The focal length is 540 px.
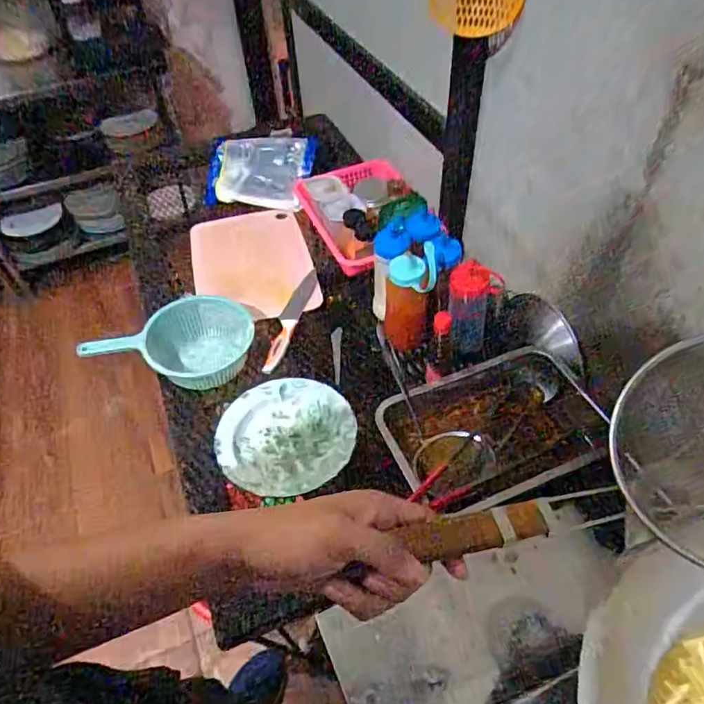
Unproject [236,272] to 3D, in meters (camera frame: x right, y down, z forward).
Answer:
(-0.295, -0.203, 1.369)

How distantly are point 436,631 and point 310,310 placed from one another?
0.583 meters

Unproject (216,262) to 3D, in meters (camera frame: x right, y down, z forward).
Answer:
(-0.339, -0.223, 1.340)

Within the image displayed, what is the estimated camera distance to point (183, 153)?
49.70 inches

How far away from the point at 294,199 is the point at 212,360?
446 mm

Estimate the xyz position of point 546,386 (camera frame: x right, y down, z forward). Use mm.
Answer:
(302, 53, 830)

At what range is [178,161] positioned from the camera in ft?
4.167

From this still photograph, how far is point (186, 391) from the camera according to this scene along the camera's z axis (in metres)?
0.892

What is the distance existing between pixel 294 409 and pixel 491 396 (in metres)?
0.314

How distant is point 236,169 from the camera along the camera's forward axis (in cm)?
125.3

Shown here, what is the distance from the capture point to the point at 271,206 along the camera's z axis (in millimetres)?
1229

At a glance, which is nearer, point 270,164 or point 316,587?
point 316,587

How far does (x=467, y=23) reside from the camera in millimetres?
780

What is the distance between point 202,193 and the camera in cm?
136.2

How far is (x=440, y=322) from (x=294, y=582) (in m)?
0.532

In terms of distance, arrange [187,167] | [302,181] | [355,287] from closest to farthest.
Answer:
[355,287] < [302,181] < [187,167]

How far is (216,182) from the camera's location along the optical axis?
126.1cm

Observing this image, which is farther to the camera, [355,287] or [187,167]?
[187,167]

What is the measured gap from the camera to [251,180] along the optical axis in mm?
1268

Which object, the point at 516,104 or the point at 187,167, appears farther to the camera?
the point at 187,167

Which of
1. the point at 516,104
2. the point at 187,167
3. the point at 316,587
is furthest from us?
the point at 187,167

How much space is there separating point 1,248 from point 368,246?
1.367 meters

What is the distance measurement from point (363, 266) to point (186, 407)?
1.338 ft
